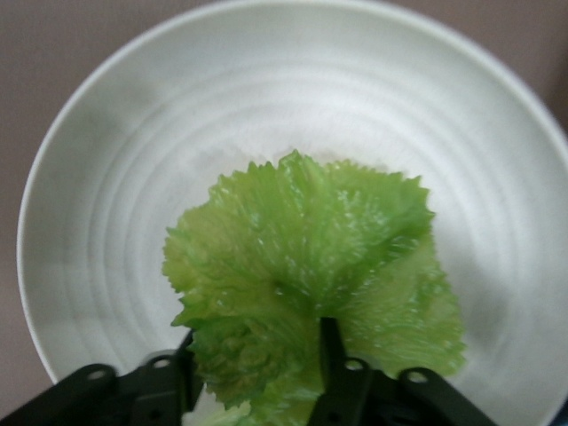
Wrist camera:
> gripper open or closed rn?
It's open, with a clear gap between the fingers.
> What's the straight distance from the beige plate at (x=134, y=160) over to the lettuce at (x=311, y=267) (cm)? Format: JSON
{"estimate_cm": 8.3}
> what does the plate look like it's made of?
Probably plastic or ceramic
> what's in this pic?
A wrist-camera view of a black two-fingered gripper at a green lettuce leaf, with a round, pale ridged plate on a brownish surface.
